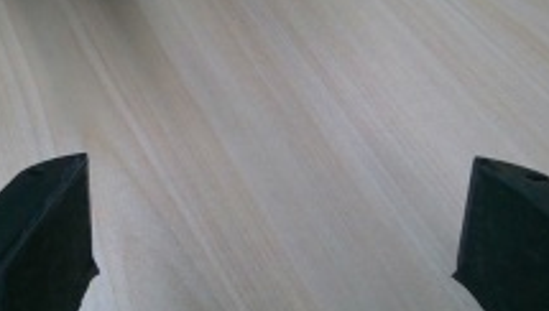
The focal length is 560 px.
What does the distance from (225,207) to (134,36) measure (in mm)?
78

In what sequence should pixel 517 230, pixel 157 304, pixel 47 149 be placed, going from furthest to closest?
pixel 47 149 > pixel 157 304 > pixel 517 230

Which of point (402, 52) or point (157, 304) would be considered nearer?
point (157, 304)

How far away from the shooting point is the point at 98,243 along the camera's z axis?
15.9 centimetres

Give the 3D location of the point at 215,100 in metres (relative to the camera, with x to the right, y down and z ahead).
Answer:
(-0.020, -0.018, 0.186)

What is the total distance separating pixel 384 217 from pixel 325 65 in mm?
59

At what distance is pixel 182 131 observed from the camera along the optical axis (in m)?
0.179

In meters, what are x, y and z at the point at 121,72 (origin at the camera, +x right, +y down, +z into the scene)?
(-0.054, -0.029, 0.191)

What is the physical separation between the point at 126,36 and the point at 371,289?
0.123 meters

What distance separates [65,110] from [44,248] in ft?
0.387

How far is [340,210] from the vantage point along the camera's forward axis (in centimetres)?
16.6

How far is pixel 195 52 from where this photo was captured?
197 mm

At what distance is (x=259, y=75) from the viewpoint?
0.192 m

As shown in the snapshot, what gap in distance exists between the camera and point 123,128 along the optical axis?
179 mm

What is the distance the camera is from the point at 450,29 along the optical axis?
0.670 feet

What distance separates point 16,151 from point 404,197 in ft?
0.404

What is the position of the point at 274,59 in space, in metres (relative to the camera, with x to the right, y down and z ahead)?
(0.000, -0.034, 0.196)

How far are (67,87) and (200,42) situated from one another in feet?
0.163

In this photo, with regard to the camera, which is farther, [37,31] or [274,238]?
[37,31]

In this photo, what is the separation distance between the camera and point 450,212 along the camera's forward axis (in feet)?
0.549

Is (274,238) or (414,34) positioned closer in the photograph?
(274,238)

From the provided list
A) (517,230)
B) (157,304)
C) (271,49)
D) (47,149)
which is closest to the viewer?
(517,230)

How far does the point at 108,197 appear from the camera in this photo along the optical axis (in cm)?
16.7
